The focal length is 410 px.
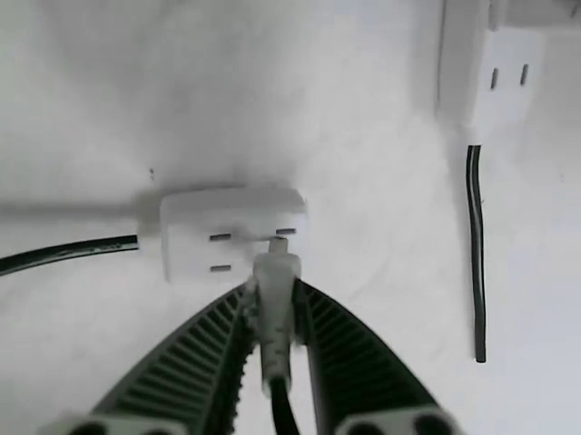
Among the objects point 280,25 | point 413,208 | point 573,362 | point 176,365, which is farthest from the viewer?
point 573,362

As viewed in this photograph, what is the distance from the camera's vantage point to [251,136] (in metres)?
0.14

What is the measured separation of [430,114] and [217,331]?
0.367ft

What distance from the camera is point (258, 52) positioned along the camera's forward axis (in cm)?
12.8

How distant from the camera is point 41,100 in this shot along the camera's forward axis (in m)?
0.12

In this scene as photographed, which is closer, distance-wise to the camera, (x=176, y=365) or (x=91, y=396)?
(x=176, y=365)

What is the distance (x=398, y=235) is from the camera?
0.580 ft

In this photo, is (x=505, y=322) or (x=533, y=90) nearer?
(x=533, y=90)

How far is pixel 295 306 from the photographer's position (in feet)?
0.38

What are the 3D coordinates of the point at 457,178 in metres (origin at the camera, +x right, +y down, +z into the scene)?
(0.073, -0.015, 0.171)

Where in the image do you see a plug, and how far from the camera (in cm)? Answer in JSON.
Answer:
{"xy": [274, 270], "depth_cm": 12.4}

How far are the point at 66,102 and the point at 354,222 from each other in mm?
110

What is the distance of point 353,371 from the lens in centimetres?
9.2

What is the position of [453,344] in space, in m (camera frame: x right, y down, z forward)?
(0.089, 0.068, 0.215)

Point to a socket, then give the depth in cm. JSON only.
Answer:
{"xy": [219, 218], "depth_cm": 14.4}

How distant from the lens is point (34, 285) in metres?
0.14

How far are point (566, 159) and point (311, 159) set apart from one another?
4.63 inches

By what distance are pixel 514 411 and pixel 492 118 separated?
7.83 inches

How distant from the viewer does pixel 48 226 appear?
0.14 metres
